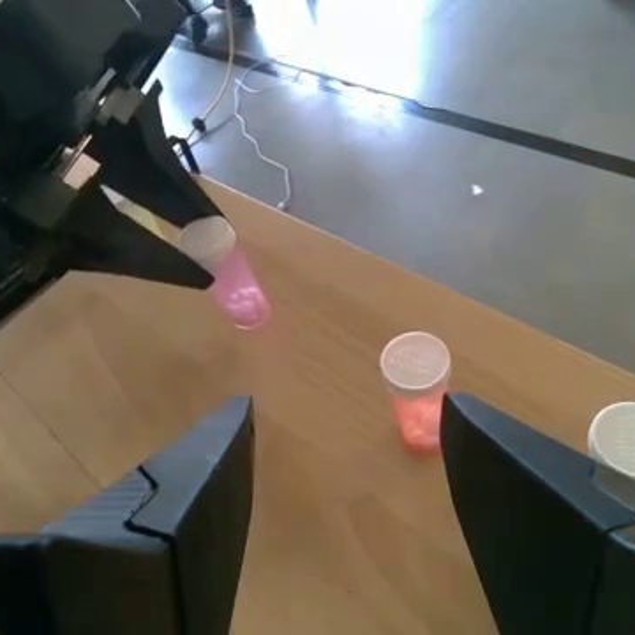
The red-orange bottle seen at column 413, row 388: nearer than 3 inches to the end effector's fingertips? -> No
Is the pink medicine bottle seen at column 235, row 288 less than 4 inches from where the fingers end? -> No
